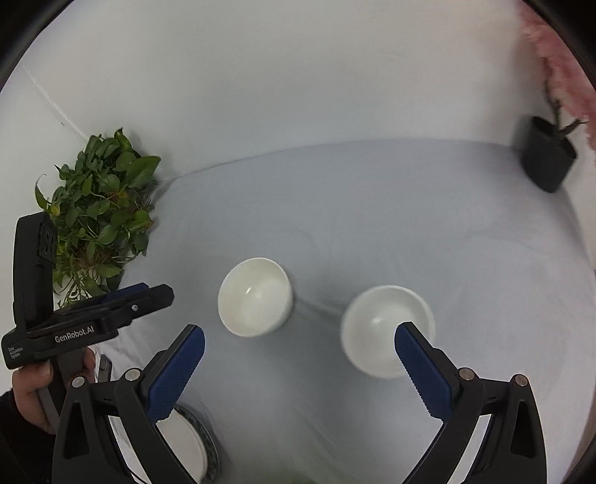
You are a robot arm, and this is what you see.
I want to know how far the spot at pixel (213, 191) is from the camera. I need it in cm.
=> 54.1
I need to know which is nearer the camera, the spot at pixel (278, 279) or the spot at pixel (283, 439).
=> spot at pixel (283, 439)
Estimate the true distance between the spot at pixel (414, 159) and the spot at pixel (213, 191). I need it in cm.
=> 47.4
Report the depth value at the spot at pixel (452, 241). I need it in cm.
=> 29.0
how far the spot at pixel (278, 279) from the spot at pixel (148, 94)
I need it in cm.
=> 50.7
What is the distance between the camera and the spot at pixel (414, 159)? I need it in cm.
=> 38.2
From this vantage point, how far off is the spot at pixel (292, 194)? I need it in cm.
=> 43.7
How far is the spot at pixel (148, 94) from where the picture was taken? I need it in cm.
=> 33.4
